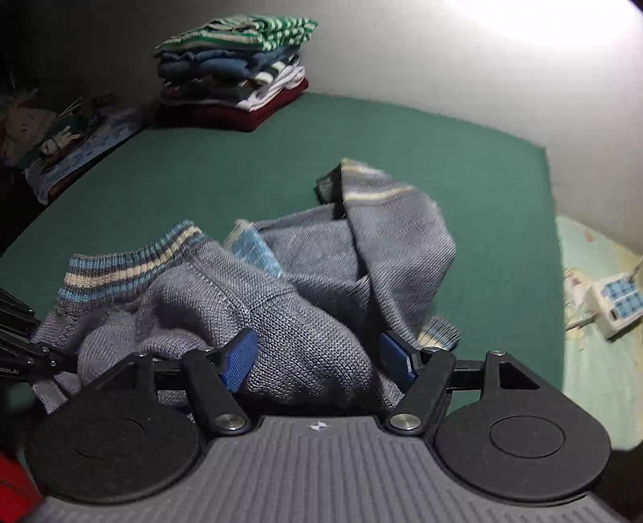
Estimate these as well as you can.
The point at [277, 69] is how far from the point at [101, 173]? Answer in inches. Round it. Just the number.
15
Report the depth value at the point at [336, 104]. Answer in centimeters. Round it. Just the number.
53
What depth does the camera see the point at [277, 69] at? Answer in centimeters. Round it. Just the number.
45
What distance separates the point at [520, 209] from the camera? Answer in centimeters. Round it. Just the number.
32
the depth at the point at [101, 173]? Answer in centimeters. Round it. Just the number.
43
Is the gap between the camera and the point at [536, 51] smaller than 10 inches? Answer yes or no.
no
